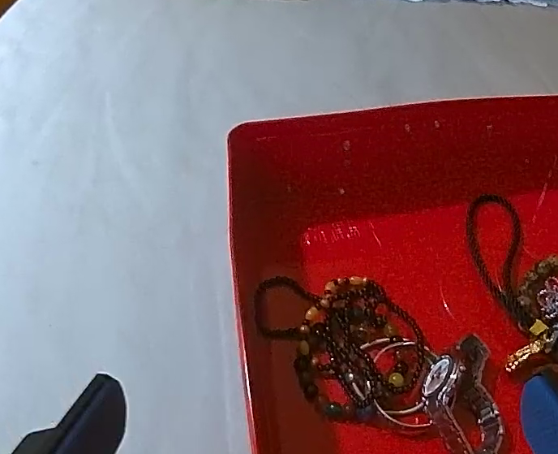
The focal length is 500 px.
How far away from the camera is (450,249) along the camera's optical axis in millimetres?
306

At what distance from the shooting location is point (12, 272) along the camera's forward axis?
1.041 feet

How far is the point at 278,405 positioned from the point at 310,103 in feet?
0.85

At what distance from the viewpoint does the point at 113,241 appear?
32.9 cm

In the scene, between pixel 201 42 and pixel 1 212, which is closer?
pixel 1 212

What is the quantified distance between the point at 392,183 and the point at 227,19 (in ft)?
1.06

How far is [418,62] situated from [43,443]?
18.09 inches

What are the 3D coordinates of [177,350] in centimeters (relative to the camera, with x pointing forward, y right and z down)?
(27.3, -5.8, 6.9)

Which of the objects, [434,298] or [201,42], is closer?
[434,298]

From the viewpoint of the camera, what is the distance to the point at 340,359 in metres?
0.26

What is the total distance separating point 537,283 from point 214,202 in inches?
8.68

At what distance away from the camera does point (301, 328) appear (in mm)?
263

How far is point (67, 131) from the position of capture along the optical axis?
419 millimetres

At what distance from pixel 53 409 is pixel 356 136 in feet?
0.81

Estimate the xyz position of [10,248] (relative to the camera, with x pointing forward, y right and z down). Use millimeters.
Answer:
(333, -201, 15)

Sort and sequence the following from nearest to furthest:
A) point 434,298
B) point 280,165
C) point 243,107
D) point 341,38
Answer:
point 434,298 → point 280,165 → point 243,107 → point 341,38

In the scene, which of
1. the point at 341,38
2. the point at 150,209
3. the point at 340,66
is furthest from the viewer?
the point at 341,38

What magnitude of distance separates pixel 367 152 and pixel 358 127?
0.84 inches

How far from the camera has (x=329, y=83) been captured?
0.44 m

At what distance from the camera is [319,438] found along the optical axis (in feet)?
0.77

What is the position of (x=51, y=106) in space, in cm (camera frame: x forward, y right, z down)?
(44.9, -22.8, -11.8)

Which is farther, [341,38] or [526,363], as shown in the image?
[341,38]

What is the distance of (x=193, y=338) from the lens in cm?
27.7
